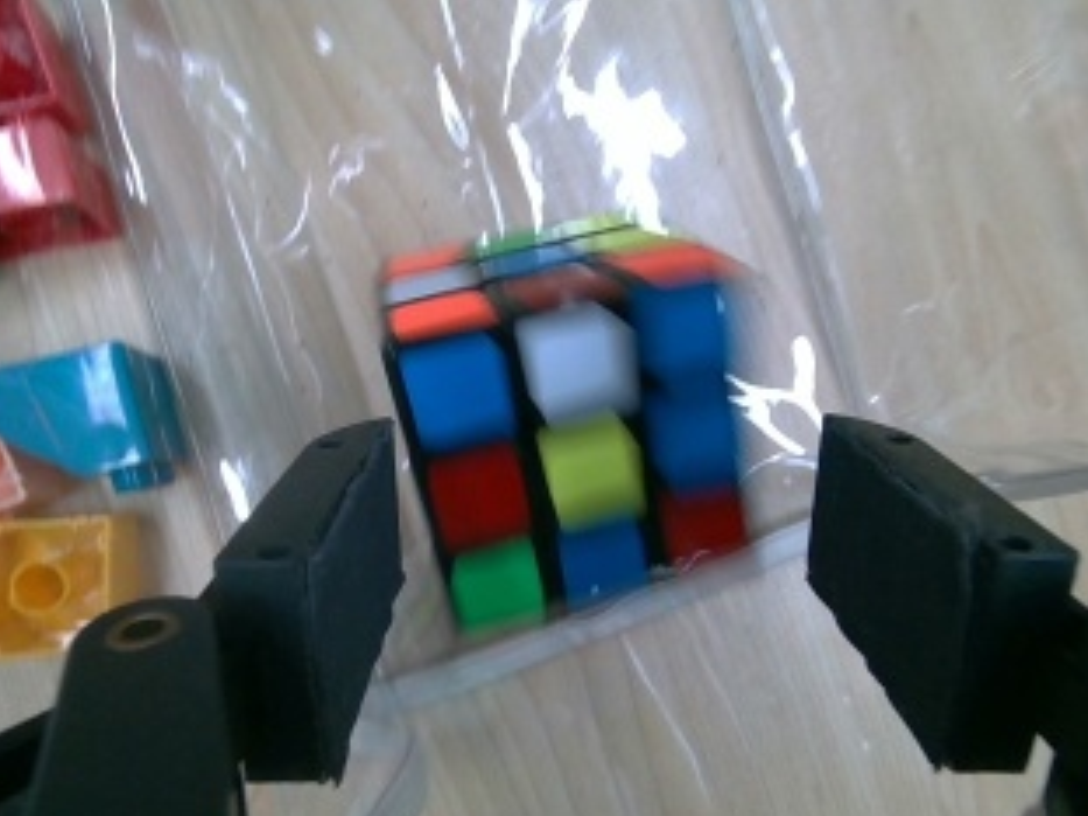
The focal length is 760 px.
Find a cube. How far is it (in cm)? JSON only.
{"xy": [47, 569], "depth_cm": 18.1}
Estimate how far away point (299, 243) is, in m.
0.213
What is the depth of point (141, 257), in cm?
20.4
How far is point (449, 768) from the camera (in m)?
0.216
